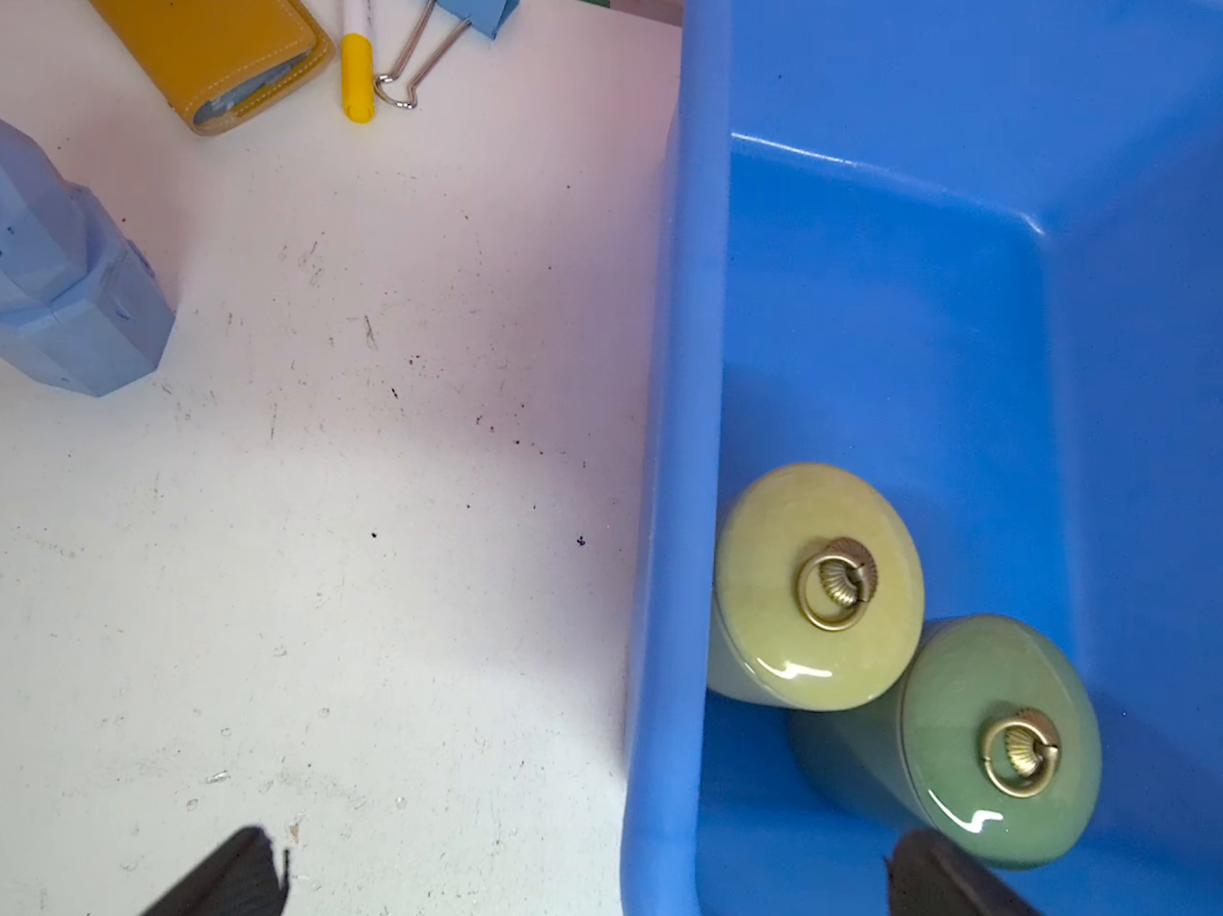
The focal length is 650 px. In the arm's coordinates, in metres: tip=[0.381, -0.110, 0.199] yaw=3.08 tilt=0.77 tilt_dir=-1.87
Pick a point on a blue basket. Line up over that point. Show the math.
Blue basket: at (1025, 283)
Going straight down, the gripper lands at: (483, 757)
Error right in the picture ≈ 0.310 m
Error up in the picture ≈ 0.243 m
Picture right, in the arm's axes = (cos(yaw), sin(yaw)) = (cos(3.08), sin(3.08)) = (-0.998, 0.062)
Picture up, in the arm's axes = (-sin(yaw), cos(yaw)) = (-0.062, -0.998)
Move = error right × picture right + error up × picture up = 0.310 × (-0.998, 0.062) + 0.243 × (-0.062, -0.998) = (-0.324, -0.223) m
Target = tip + move = (0.381, -0.110) + (-0.324, -0.223) = (0.057, -0.333) m
Distance to move = √((-0.324)² + (-0.223)²) = 0.393 m
Lined up before moving (within 0.02 m)? 0.393 ≥ 0.02, so no
